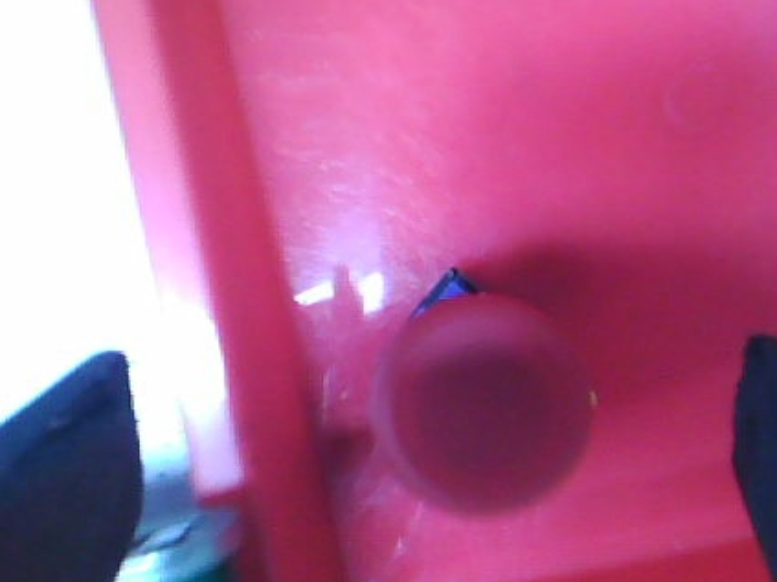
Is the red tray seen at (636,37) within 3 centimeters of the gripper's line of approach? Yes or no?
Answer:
No
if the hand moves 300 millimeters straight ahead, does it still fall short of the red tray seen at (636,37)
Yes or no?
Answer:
No
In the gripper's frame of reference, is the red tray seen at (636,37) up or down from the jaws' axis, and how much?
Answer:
Up by 2.1 centimeters
